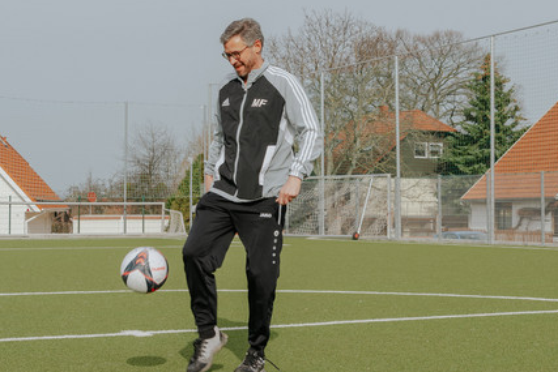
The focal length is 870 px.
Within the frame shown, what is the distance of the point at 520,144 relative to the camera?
20.2 m

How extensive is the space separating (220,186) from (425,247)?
14.4 meters

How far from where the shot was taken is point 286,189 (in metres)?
4.61

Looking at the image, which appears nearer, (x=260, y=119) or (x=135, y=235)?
(x=260, y=119)

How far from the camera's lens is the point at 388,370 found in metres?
4.39

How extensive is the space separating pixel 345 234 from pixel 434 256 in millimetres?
9586

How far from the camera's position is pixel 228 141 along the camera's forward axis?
4.80m

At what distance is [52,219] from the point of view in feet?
103

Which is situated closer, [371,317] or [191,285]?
[191,285]

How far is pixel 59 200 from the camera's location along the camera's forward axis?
3132cm

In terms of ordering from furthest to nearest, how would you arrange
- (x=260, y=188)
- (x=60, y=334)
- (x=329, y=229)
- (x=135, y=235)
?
(x=135, y=235), (x=329, y=229), (x=60, y=334), (x=260, y=188)

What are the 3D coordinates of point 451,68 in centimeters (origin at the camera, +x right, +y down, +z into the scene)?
(539, -369, 2706)

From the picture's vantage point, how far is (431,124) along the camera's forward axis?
24751mm

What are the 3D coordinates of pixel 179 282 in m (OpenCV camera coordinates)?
(-1.11, 1.09, 9.97)

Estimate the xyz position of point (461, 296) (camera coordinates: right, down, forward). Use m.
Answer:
(1.70, 1.03, 7.94)

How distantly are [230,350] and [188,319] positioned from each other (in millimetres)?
1482

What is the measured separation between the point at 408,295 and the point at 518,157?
13035 mm

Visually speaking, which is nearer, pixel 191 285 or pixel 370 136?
pixel 191 285

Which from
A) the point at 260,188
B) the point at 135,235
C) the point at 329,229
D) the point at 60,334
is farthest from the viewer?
the point at 135,235

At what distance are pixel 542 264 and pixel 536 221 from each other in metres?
6.98

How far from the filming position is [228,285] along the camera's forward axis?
31.5ft

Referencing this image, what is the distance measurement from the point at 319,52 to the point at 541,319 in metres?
33.2

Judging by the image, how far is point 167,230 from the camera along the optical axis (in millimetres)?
31832
